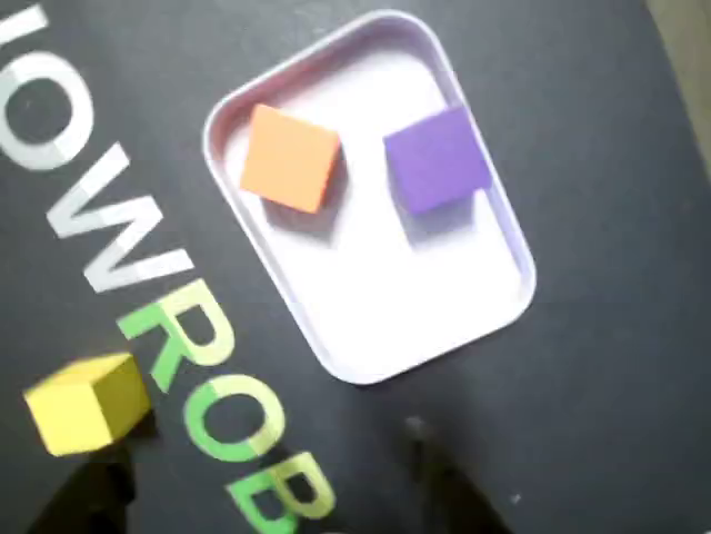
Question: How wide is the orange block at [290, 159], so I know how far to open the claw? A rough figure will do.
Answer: 1 inch

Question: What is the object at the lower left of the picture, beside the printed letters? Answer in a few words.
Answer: A yellow block

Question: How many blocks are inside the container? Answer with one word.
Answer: Two

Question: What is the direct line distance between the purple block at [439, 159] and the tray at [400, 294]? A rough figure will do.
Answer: 2 inches

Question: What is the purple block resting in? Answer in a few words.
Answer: A white tray

